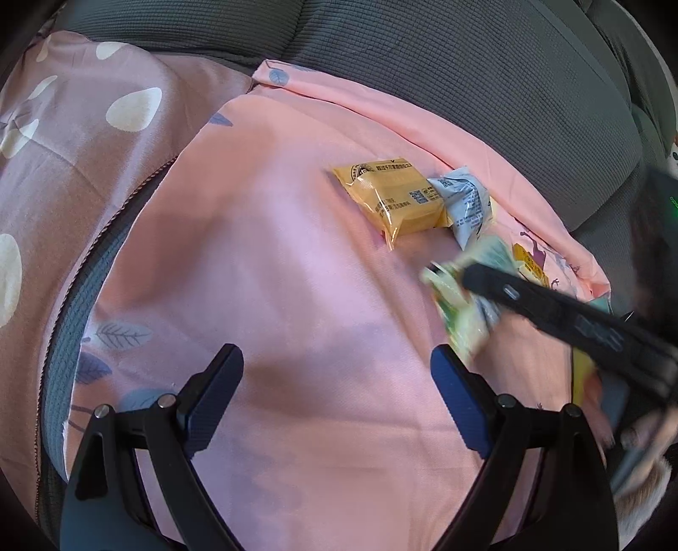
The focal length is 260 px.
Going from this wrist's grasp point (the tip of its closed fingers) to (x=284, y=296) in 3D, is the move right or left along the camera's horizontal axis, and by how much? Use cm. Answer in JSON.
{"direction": "left", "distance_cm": 3.1}

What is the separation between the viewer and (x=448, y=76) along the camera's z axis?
0.752 feet

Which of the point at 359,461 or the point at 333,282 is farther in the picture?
the point at 333,282

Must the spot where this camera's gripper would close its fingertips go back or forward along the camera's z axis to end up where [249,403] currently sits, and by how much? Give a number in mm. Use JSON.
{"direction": "back", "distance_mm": 20}

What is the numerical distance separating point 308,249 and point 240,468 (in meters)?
0.132

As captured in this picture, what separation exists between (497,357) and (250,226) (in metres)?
0.220

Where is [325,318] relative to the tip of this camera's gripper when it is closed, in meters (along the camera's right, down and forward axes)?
(-0.008, -0.012, 0.017)

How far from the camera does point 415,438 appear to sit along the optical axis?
0.133 meters

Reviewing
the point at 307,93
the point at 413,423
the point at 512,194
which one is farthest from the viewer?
the point at 512,194

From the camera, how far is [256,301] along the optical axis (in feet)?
0.448

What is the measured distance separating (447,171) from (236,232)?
25.6 cm

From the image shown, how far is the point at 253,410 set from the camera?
0.362 feet

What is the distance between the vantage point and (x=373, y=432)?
0.417ft

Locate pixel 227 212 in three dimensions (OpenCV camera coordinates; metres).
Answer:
(-0.071, -0.042, 0.152)

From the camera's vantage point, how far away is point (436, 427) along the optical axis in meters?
0.140

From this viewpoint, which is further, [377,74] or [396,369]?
[377,74]

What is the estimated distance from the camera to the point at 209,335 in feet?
0.385

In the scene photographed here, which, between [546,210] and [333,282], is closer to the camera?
[333,282]

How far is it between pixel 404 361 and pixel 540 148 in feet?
1.228

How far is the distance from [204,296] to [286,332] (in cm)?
4.9

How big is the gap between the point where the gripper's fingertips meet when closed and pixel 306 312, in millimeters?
28

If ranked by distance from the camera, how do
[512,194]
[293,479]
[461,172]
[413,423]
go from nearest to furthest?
[293,479]
[413,423]
[461,172]
[512,194]

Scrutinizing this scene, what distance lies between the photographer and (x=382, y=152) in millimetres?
244

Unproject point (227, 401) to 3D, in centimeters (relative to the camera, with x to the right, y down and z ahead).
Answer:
(-4.5, 4.9, 8.9)

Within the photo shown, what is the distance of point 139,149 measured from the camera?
0.464 ft

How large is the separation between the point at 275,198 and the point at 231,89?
0.187 m

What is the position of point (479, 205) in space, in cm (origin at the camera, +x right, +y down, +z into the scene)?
(12.6, -6.6, 20.4)
